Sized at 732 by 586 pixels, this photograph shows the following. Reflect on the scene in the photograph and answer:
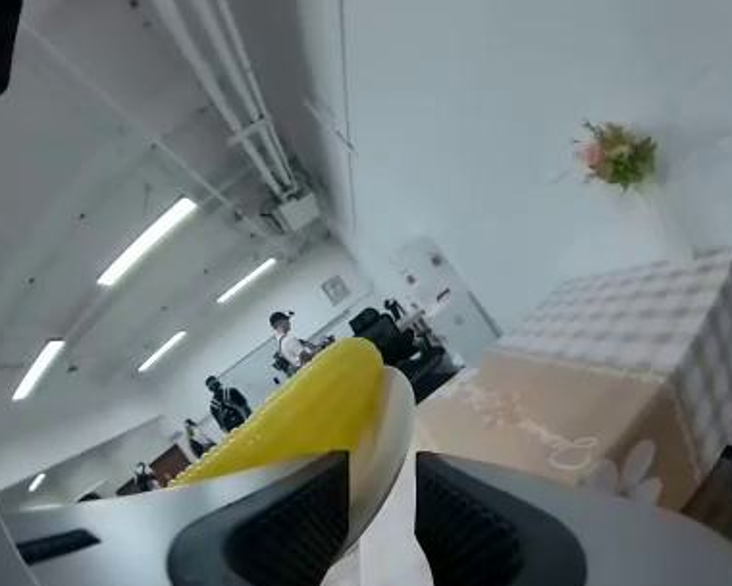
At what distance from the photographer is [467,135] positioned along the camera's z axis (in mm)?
928

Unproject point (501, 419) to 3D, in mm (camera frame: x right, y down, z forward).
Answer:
(262, 245, 502)

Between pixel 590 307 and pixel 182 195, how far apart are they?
2851 mm

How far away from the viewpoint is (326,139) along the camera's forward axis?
233.9 centimetres

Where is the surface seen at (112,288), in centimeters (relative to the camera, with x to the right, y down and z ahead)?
(-324.3, -9.4, 311.6)

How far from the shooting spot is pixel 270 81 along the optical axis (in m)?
2.460

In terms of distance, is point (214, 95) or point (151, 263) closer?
point (214, 95)

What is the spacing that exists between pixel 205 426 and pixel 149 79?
4.938m

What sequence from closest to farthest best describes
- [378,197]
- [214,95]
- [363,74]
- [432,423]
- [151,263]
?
[432,423] < [363,74] < [214,95] < [378,197] < [151,263]

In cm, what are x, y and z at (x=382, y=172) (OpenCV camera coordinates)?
(10.0, -78.4, 182.9)

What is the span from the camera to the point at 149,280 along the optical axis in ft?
11.663

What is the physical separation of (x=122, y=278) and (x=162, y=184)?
4.680 feet

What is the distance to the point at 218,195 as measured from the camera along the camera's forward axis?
2856 millimetres

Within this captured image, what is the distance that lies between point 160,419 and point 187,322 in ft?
6.247

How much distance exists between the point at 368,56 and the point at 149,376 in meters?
5.768

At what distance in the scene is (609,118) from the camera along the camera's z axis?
45.6 centimetres

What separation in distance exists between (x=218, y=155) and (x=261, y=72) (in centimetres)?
104.0

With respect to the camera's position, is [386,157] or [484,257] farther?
[386,157]

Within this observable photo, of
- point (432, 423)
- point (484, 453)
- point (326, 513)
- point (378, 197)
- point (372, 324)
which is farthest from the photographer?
point (372, 324)

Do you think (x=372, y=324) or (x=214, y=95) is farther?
(x=372, y=324)

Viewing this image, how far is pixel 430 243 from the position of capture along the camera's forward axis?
187.1 cm

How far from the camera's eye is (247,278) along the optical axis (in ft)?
15.077

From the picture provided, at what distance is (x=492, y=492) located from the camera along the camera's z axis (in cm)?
6.8
